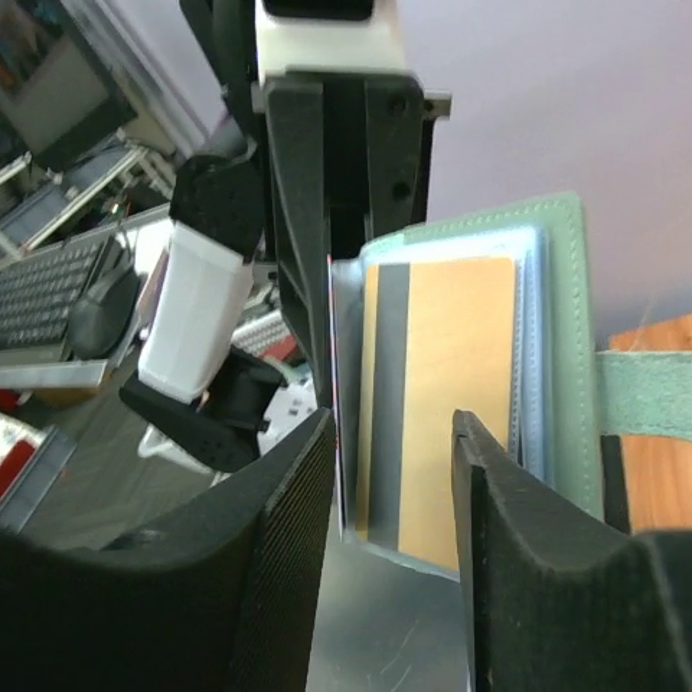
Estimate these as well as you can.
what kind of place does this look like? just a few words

a cluttered indoor workspace

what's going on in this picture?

a gripper is up close to a light green wallet-like holder with a tan, dark-striped card in it, while another black and white robot arm reaches in and a keyboard and mouse sit in the background.

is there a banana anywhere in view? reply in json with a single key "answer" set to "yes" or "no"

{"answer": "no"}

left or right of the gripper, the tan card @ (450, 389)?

right

